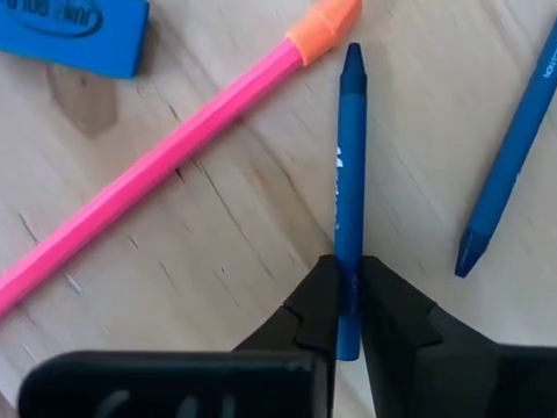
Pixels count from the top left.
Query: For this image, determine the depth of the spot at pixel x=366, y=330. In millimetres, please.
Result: 94 mm.
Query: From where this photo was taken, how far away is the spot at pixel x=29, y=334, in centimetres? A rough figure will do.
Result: 10 cm.
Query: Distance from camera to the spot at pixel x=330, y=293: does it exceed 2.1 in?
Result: Yep.
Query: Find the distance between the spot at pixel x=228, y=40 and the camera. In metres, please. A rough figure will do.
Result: 0.09 m.
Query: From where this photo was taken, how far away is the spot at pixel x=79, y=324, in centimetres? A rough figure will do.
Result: 10 cm.
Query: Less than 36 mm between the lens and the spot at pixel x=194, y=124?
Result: Nope.
